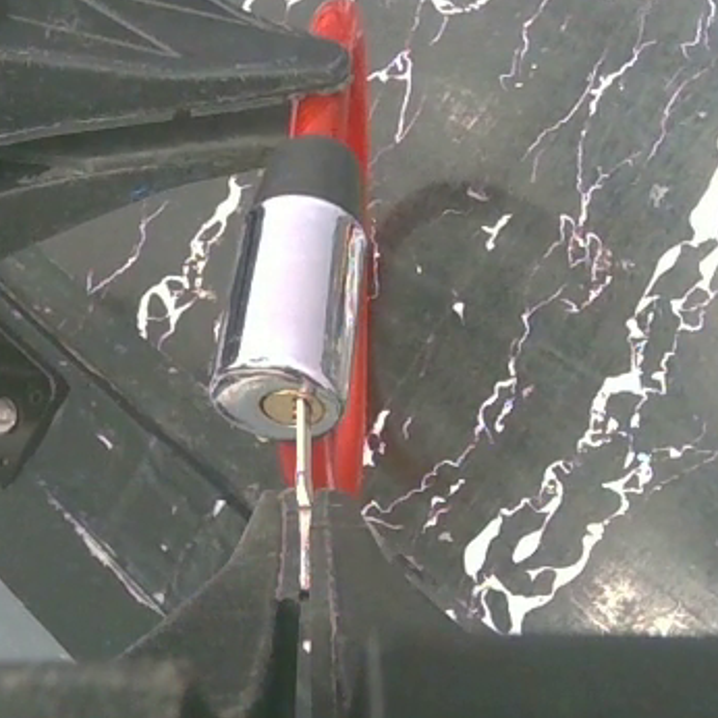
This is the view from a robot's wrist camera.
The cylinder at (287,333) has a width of 2.3 cm.
